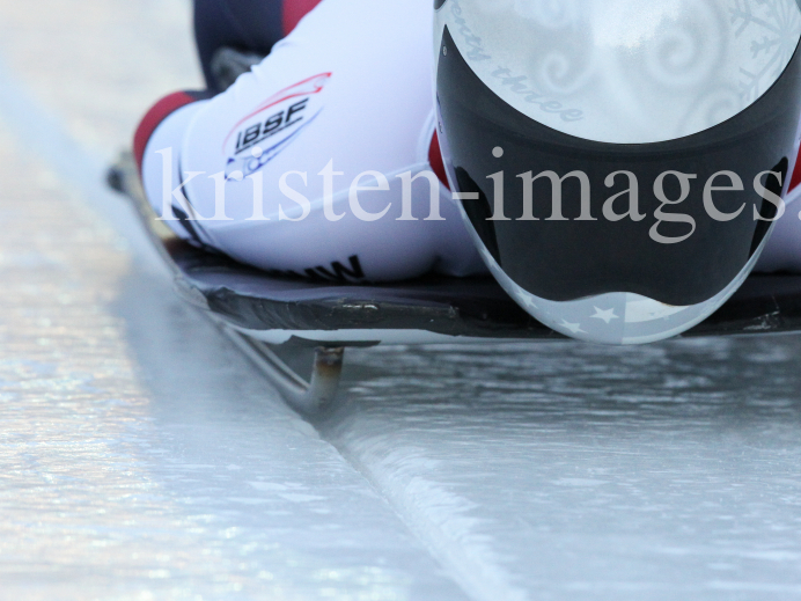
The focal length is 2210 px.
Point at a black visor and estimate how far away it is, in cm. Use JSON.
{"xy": [611, 240], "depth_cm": 135.7}
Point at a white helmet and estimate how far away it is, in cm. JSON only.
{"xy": [619, 72], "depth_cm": 130.8}
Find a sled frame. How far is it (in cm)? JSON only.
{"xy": [462, 327], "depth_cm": 144.9}
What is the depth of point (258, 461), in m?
1.45
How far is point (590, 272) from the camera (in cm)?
137.2
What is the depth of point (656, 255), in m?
1.36
